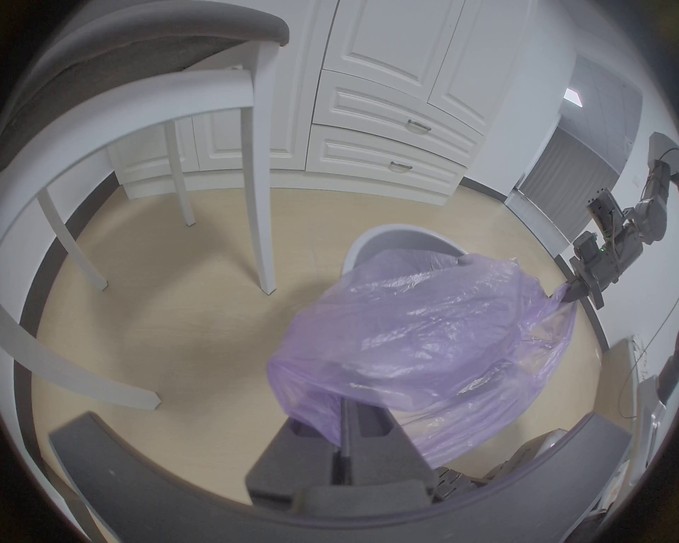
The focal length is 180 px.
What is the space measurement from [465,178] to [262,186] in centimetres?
194.7

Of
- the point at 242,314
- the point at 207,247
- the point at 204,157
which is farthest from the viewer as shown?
the point at 204,157

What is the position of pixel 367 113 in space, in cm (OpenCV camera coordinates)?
(9.9, -54.6, 50.3)

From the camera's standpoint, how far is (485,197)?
59.74 inches

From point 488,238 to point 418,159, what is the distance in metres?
0.631

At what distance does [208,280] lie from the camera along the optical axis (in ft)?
1.232

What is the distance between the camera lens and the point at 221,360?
0.284 m

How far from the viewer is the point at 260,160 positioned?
183 millimetres

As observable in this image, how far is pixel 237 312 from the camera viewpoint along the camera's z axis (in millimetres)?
350

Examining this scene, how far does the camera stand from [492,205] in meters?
1.431

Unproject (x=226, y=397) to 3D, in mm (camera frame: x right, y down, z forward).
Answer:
(-195, 217, 247)

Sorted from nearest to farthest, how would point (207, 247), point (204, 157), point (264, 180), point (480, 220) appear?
point (264, 180) < point (207, 247) < point (204, 157) < point (480, 220)

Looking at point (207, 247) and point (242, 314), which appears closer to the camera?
point (242, 314)

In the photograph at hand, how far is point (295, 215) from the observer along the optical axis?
1.954 feet

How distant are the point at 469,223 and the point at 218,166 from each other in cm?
126.2

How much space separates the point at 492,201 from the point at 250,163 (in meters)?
2.293

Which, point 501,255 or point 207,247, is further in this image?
point 501,255

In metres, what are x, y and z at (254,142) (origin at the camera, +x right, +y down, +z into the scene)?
(-0.092, -0.140, 0.161)

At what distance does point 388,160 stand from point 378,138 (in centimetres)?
10.9

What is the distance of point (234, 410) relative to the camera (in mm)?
238

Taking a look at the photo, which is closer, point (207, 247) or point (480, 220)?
point (207, 247)

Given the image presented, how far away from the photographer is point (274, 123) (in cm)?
47.8

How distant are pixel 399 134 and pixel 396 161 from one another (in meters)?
0.118
